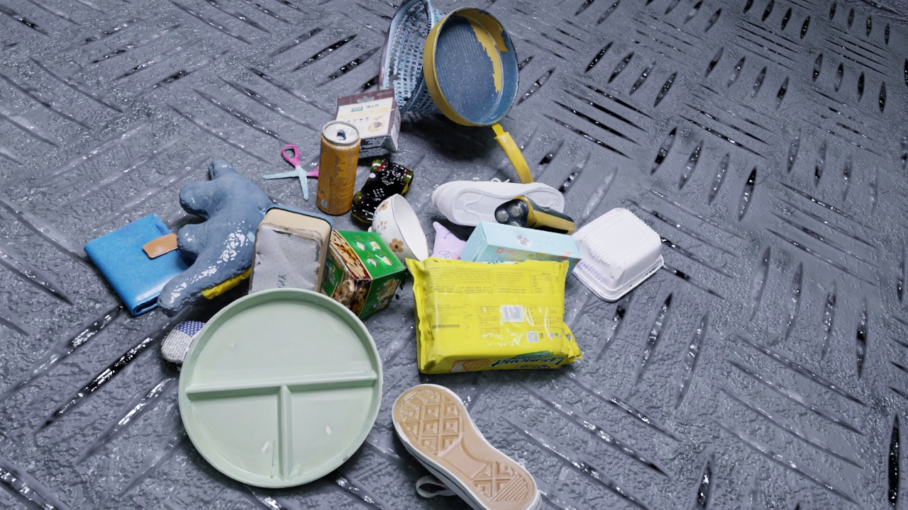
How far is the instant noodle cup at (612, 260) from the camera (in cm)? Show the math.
Edges: (577, 279), (650, 227)
True size ≈ 14.9 cm
Size in pixels = √((650 - 577)² + (279 - 227)²) = 90 px
Focal length ≈ 650 px
Distance = focal length · true size / size in pixels = 650 · 14.9 / 90 = 107.6 cm
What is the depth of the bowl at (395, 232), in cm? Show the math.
Edges: (378, 206), (429, 256)
True size ≈ 10.7 cm
Size in pixels = √((429 - 378)² + (256 - 206)²) = 71 px
Distance = focal length · true size / size in pixels = 650 · 10.7 / 71 = 98.0 cm
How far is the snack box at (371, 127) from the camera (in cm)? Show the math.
Edges: (368, 91), (368, 157)
True size ≈ 11.5 cm
Size in pixels = 157 - 91 = 66 px
Distance = focal length · true size / size in pixels = 650 · 11.5 / 66 = 113.3 cm
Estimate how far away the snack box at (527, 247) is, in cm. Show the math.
Edges: (467, 240), (580, 254)
True size ≈ 17.4 cm
Size in pixels = √((580 - 467)² + (254 - 240)²) = 114 px
Distance = focal length · true size / size in pixels = 650 · 17.4 / 114 = 99.2 cm
